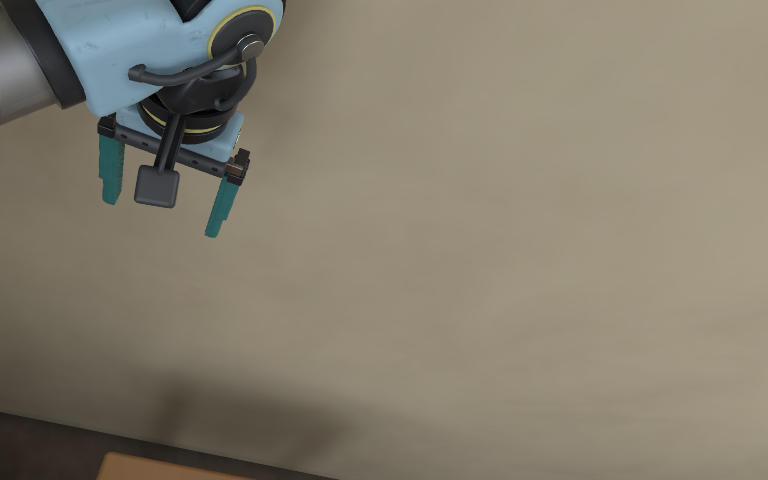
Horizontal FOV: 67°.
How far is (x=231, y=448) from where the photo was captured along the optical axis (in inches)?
65.24

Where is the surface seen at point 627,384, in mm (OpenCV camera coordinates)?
(429, 255, 1015)

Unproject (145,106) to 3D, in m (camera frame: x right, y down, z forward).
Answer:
(-0.155, -0.087, 0.375)

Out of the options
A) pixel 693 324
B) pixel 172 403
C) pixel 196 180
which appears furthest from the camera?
pixel 172 403

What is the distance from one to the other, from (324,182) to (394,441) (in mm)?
976

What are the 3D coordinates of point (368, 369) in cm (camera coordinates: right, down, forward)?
(-2.9, 24.2, 107.9)

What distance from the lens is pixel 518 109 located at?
536 millimetres

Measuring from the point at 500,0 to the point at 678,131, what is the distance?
0.222 meters

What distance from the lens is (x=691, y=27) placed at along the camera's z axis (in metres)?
0.452

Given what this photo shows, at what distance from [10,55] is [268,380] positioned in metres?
0.987

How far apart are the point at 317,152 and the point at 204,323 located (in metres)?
0.503

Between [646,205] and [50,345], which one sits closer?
[646,205]

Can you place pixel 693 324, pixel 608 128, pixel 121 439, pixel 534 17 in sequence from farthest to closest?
1. pixel 121 439
2. pixel 693 324
3. pixel 608 128
4. pixel 534 17

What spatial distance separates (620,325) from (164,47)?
751mm

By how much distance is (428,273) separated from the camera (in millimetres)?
784

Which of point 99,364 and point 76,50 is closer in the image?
point 76,50

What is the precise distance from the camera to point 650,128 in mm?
539

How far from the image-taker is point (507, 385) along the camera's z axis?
1.074 metres

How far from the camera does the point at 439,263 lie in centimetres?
76.1

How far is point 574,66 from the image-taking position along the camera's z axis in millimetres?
492

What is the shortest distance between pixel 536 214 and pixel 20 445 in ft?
5.208

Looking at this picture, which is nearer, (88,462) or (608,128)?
(608,128)

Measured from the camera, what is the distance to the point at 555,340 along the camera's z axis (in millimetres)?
907
